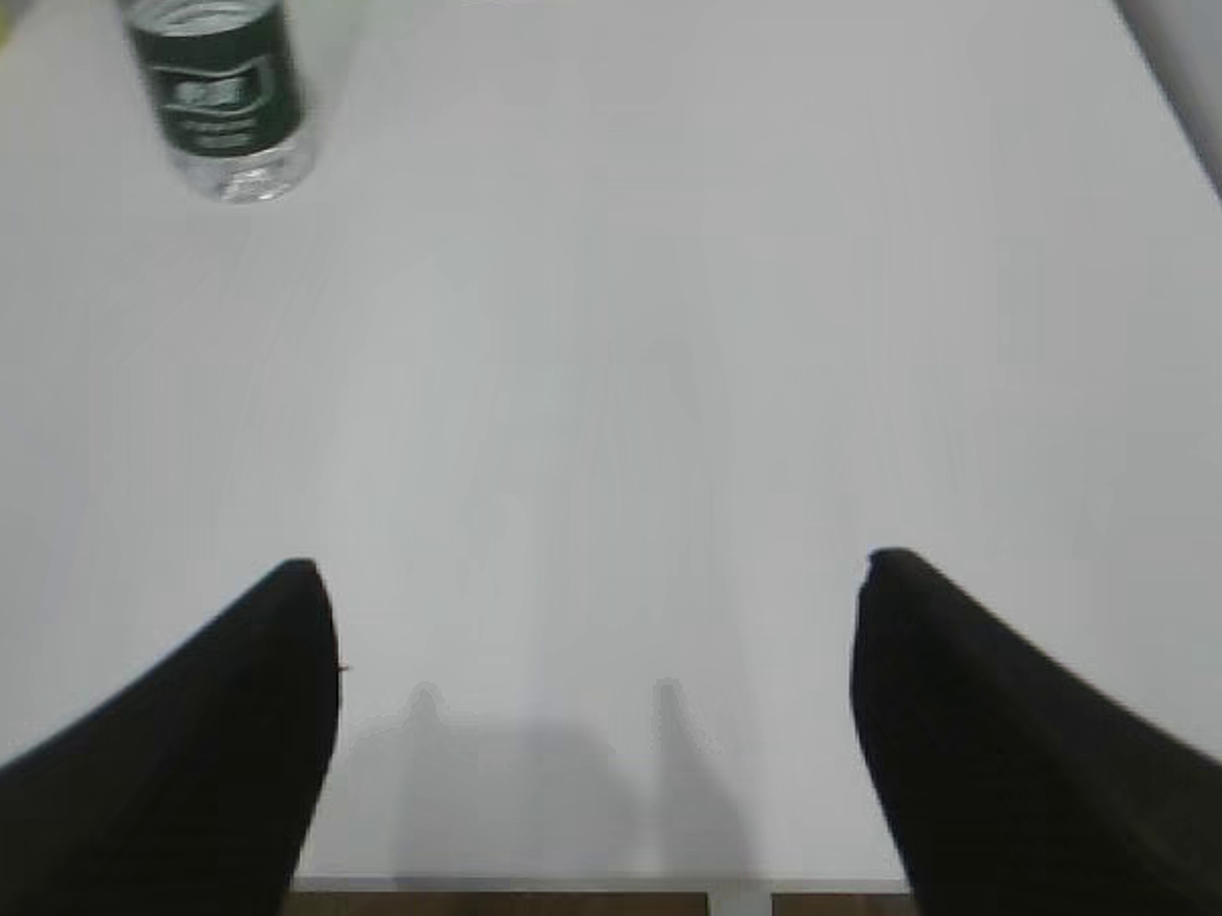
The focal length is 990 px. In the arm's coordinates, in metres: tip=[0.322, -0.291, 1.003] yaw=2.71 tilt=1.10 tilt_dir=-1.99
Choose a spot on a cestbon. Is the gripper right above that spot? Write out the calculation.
Cestbon: at (215, 84)
Going straight down, the gripper lands: below the image
Error right in the image ~ -0.142 m
Error up in the image ~ 0.282 m
Image right, in the arm's axes = (cos(yaw), sin(yaw)) = (cos(2.71), sin(2.71)) = (-0.908, 0.418)
Image up, in the arm's axes = (-sin(yaw), cos(yaw)) = (-0.418, -0.908)
Move = error right * image right + error up * image up = -0.142 * (-0.908, 0.418) + 0.282 * (-0.418, -0.908) = (0.011, -0.315) m
Goal = tip + move = (0.322, -0.291) + (0.011, -0.315) = (0.333, -0.606) m
Length of the move = sqrt(0.011**2 + (-0.315)**2) = 0.315 m
Lined up (within 0.02 m)? 0.315 >= 0.02, so no
